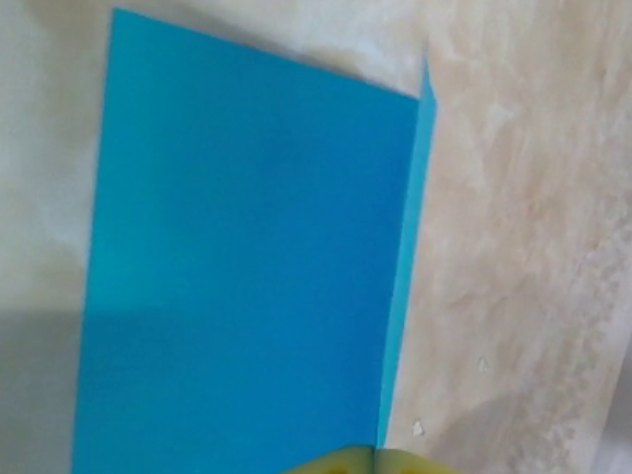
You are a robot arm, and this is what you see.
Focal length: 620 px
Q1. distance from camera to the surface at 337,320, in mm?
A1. I'd estimate 147 mm.

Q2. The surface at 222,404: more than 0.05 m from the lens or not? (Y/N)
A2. Y

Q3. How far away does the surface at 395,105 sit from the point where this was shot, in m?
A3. 0.147 m or so.

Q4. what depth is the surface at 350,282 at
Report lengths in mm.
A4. 147 mm, roughly.

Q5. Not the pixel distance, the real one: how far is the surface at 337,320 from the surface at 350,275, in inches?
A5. Roughly 0.4 in.

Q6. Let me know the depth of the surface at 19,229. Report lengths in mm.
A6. Its depth is about 84 mm.

